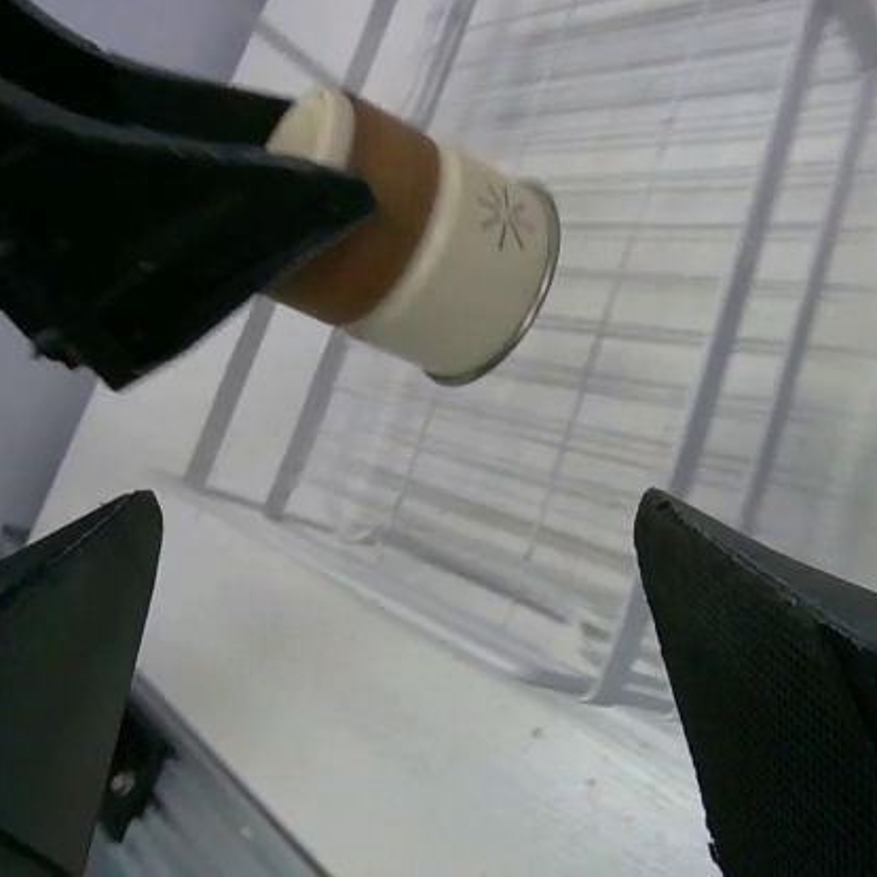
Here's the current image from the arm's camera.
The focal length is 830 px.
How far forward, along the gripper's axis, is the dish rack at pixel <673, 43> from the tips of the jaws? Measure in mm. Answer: Estimated 345mm.
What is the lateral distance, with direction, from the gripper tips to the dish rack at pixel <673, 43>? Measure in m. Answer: 0.147m right.
